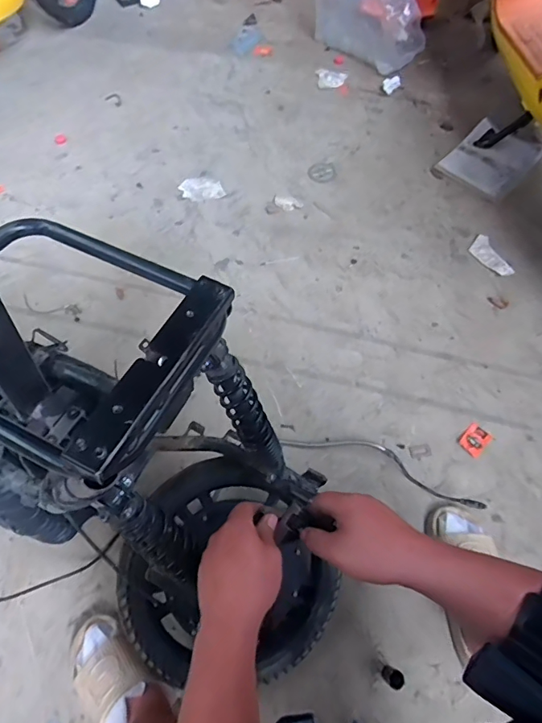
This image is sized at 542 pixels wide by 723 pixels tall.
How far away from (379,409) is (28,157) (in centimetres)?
130.6

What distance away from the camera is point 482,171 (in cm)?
142.6

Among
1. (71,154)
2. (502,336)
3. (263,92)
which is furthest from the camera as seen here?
(263,92)

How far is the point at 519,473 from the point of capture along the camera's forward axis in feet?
3.195

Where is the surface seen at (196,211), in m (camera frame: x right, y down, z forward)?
(-0.216, -0.435, 1.329)

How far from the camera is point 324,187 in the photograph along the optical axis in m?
1.347

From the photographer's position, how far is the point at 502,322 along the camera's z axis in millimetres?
1167

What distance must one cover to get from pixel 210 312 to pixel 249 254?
0.876 meters

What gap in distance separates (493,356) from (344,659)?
2.445ft

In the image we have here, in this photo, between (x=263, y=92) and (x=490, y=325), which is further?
(x=263, y=92)

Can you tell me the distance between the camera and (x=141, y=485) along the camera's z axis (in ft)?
3.131

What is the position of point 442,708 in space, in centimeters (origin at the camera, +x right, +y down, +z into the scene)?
(29.5, 59.6, 78.7)

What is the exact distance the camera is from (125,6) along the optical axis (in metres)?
1.782

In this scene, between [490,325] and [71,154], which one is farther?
[71,154]

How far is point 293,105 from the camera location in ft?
4.922

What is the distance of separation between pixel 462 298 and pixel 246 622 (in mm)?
1027

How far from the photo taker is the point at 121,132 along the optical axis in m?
1.496

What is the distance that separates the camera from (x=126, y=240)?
1354mm

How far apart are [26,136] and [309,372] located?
1.218 meters

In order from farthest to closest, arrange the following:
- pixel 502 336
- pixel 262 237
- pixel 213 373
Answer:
pixel 262 237
pixel 502 336
pixel 213 373

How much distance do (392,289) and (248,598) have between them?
950 millimetres

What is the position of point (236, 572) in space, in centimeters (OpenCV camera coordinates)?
(-3.1, 19.2, 41.6)

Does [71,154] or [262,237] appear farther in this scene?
[71,154]
